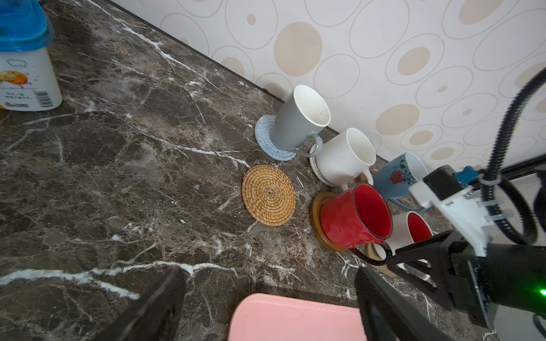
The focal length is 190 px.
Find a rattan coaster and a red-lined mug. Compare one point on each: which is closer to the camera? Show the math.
Rattan coaster: at (268, 188), depth ~ 33.8 cm
Red-lined mug: at (355, 216), depth ~ 28.8 cm
Comparison: 28.8 < 33.8
Closer: red-lined mug
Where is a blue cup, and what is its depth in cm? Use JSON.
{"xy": [404, 171], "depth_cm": 40.3}
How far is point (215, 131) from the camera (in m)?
0.340
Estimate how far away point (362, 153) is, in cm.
39.9
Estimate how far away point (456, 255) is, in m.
0.196
